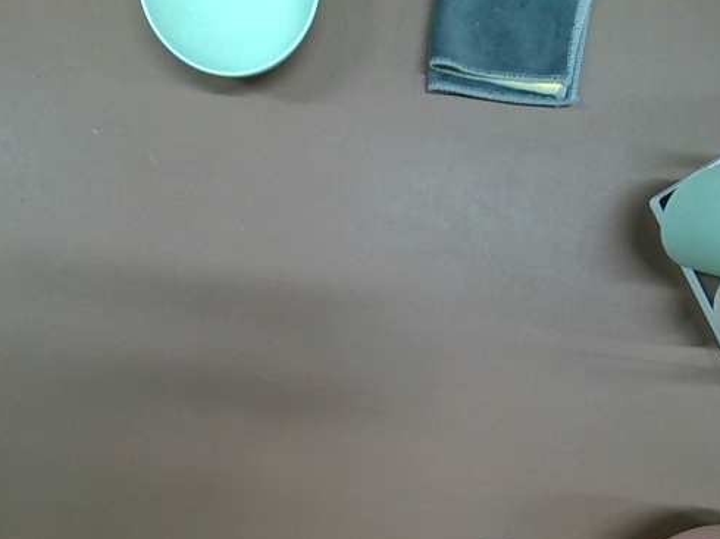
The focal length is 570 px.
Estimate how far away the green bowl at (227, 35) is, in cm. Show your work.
Physical size ≈ 11.0 cm
Edge pixels: (159, 36), (303, 36)
Size in the image = 303 - 159 = 144 px
Distance = focal length · physical size / size in the image = 570 · 11.0 / 144 = 43.5 cm
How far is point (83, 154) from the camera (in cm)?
49.3
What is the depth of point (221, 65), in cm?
45.1
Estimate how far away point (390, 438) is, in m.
0.530
